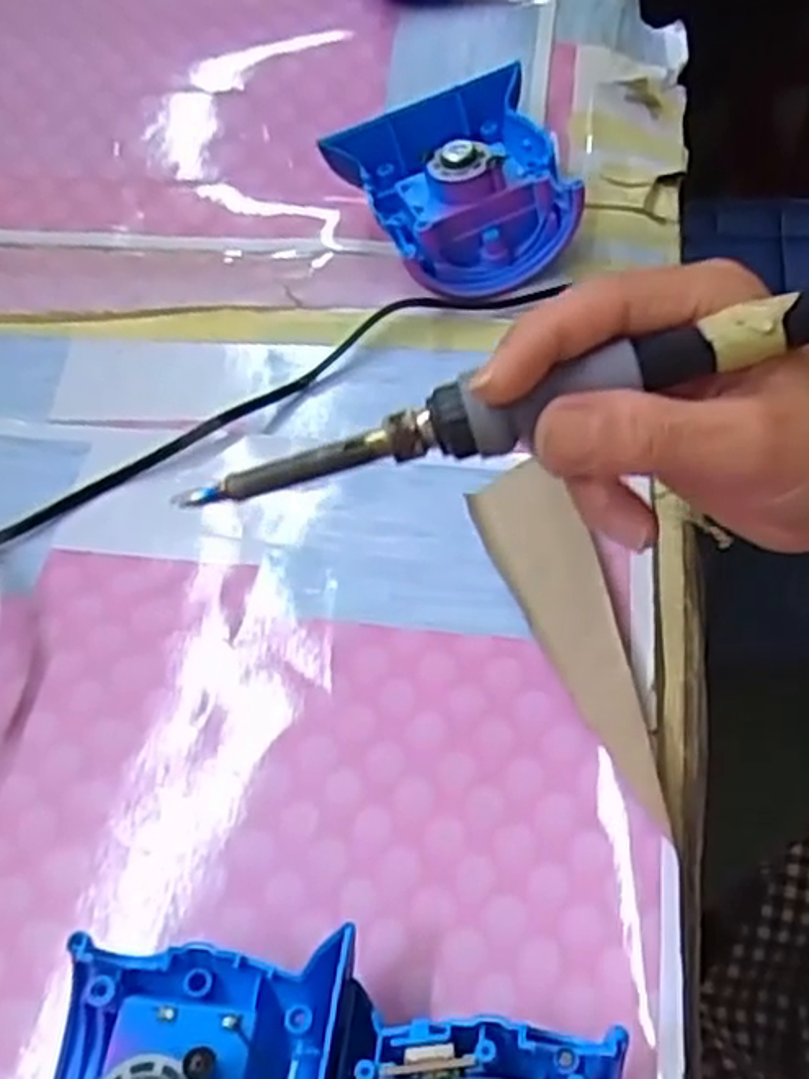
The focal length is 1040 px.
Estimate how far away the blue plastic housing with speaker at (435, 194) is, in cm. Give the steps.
Endpoints: (416, 101), (515, 290)
True span ≈ 9.2 cm
Span in the image = √((515 - 416)² + (290 - 101)²) = 213 px
Depth = focal length × true span / span in the image = 1040 × 9.2 / 213 = 44.9 cm
